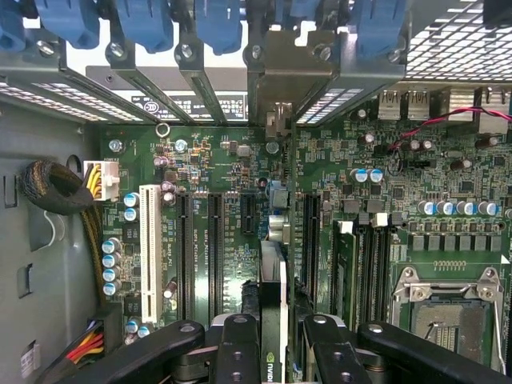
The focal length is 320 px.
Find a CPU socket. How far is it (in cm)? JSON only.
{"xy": [448, 309], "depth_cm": 21.1}
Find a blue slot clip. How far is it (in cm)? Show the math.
Pixel: (216, 23)
Edges: (195, 27), (242, 27)
Apparent span = 242 − 195 = 47 px
True span ≈ 1.2 cm
Distance = focal length × true span / apparent span = 320 × 1.2 / 47 = 8.2 cm
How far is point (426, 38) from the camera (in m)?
0.114
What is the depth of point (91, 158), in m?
0.197
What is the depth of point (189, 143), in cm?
20.1
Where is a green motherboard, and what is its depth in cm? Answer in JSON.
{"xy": [216, 160], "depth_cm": 20.2}
